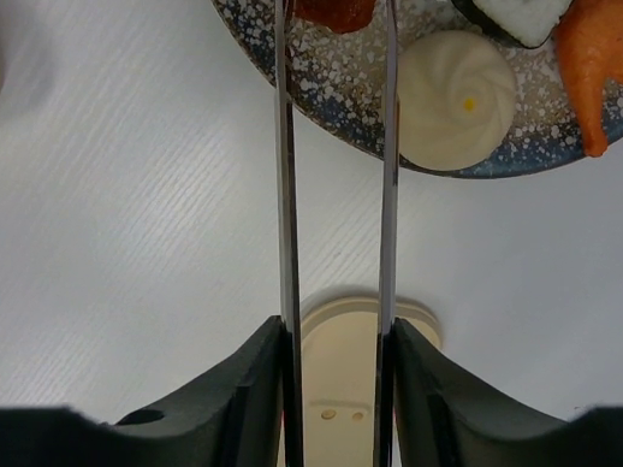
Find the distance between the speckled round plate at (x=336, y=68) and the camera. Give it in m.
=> approx. 0.208m
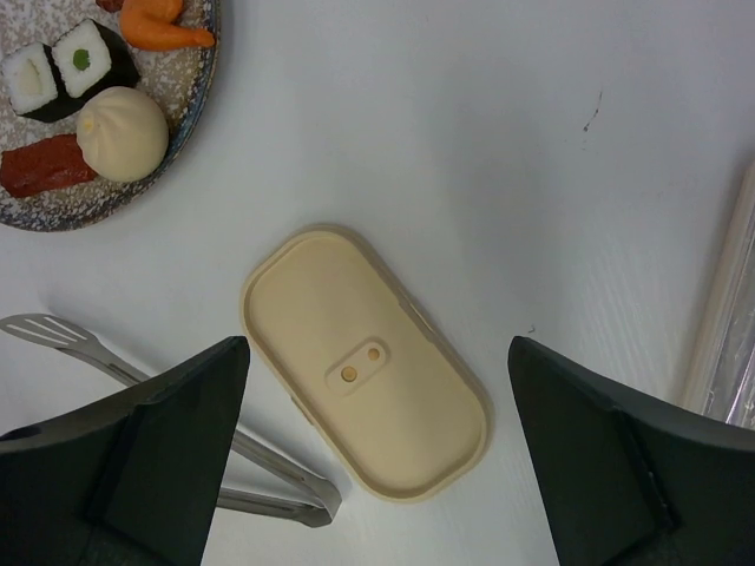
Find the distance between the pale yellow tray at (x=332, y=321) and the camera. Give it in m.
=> approx. 0.298m
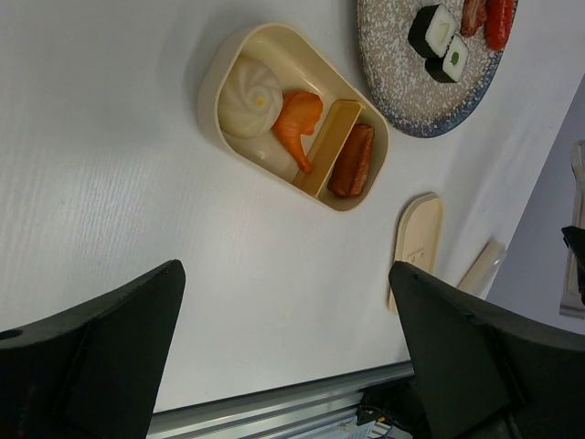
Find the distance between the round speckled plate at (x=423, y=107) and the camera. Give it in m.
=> approx. 0.420m
